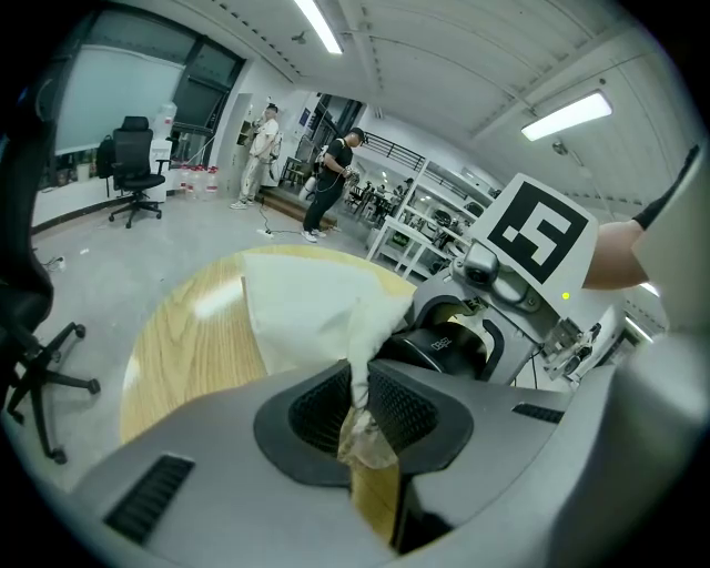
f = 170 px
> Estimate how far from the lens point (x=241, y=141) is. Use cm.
Depth: 206 cm.
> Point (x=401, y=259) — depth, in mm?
Approximately 2944 mm.
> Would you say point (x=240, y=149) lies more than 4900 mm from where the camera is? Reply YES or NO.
NO
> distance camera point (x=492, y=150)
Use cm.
That's 226 cm.
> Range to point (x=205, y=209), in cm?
181 cm.
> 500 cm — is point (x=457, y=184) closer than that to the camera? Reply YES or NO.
YES
